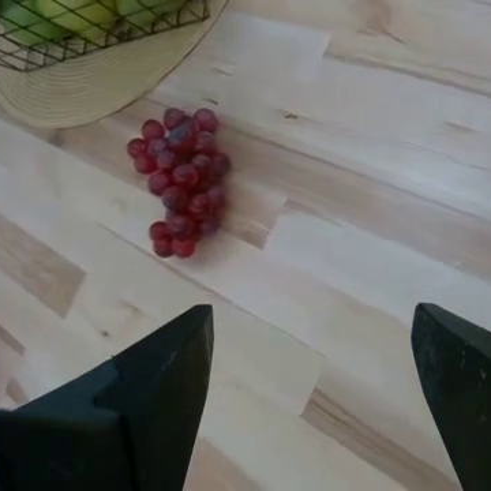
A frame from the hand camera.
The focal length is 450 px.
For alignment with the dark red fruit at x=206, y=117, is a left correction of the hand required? yep
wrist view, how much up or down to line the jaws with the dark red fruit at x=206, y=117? 2.9cm up
